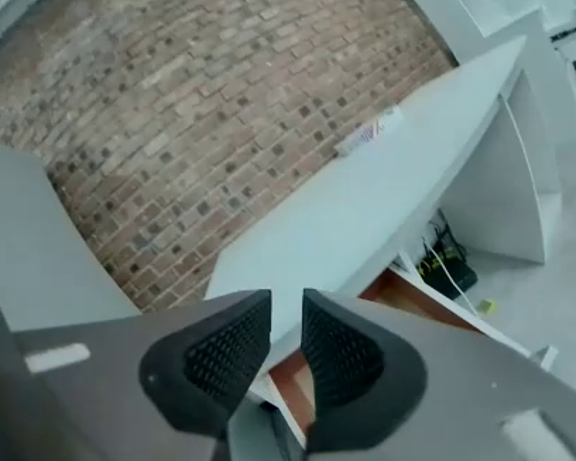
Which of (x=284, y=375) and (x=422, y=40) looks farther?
(x=422, y=40)

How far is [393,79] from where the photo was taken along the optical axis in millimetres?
826

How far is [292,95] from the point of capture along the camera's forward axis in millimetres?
744

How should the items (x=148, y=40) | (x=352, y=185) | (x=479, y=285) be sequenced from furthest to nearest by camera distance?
(x=479, y=285) > (x=148, y=40) > (x=352, y=185)

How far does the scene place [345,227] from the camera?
32.8 cm

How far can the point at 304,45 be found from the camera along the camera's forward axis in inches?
27.81

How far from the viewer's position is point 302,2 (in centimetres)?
65.2

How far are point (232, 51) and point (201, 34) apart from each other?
16.1 centimetres

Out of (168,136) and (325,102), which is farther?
(325,102)

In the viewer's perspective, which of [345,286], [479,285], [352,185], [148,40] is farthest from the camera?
[479,285]

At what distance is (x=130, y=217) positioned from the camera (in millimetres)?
698

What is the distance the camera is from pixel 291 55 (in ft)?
2.318

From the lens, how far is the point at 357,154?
24.45 inches

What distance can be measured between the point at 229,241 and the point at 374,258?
0.643 m

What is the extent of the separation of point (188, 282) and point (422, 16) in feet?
6.570

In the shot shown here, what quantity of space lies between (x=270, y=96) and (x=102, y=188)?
0.753m

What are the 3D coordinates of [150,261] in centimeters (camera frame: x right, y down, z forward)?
(-52.1, 13.4, 74.2)

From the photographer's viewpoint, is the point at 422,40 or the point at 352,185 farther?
the point at 422,40

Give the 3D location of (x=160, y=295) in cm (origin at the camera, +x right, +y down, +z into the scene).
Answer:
(-49.7, 27.0, 77.1)

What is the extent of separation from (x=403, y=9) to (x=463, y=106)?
119.4 cm

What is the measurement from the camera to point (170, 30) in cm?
56.8

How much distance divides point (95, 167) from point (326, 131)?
94.4 centimetres

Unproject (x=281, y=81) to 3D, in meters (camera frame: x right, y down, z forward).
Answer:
(-0.027, -0.599, 0.722)
